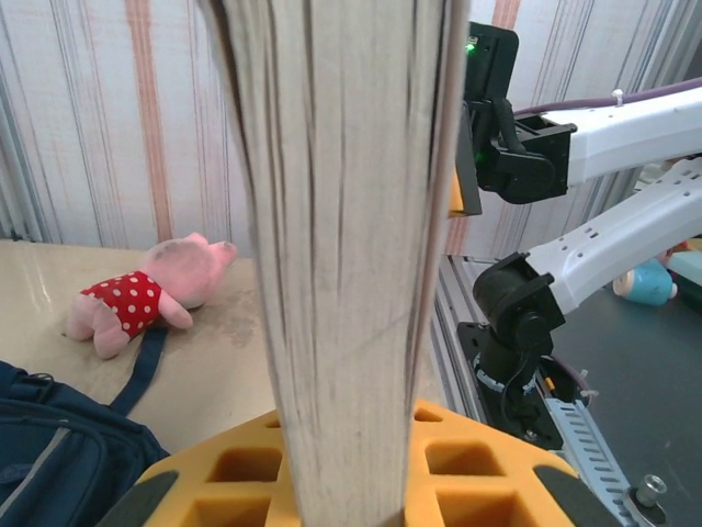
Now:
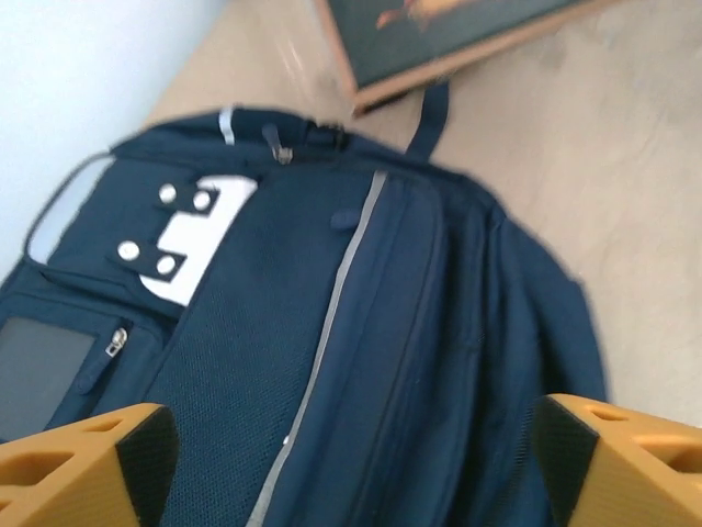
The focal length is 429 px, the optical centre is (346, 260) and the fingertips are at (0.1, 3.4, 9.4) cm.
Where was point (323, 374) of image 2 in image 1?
out of view
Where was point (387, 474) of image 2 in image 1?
out of view
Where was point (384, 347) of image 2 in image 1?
out of view
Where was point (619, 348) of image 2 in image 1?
out of view
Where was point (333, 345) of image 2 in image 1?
out of view
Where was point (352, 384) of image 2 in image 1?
out of view
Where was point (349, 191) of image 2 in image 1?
[30, 443]
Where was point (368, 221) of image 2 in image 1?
[33, 476]
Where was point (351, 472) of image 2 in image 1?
out of view
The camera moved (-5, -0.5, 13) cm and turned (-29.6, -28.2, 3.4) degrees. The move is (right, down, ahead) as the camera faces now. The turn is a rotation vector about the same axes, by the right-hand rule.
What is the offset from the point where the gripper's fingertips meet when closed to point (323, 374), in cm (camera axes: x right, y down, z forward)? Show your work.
In image 1: out of view, so can't triangulate
Depth by eye ≈ 21.6 cm
Right of the camera = (x - centre x) · depth / focal length = (323 - 346) · 21.6 / 429 = -1.2 cm
Down from the camera = (y - centre y) · depth / focal length = (374 - 260) · 21.6 / 429 = 5.7 cm
Offset = (right, down, depth) - fingertips = (-1.2, 5.7, 21.6) - (0.1, 3.4, 9.4) = (-1.3, 2.3, 12.2) cm
Between the fingers? no
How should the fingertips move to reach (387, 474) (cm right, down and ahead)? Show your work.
In image 1: out of view, so can't triangulate
Depth by eye ≈ 19.0 cm
Right of the camera = (x - centre x) · depth / focal length = (387 - 346) · 19.0 / 429 = 1.8 cm
Down from the camera = (y - centre y) · depth / focal length = (474 - 260) · 19.0 / 429 = 9.5 cm
Offset = (right, down, depth) - fingertips = (1.8, 9.5, 19.0) - (0.1, 3.4, 9.4) = (1.7, 6.1, 9.6) cm
Between the fingers? no
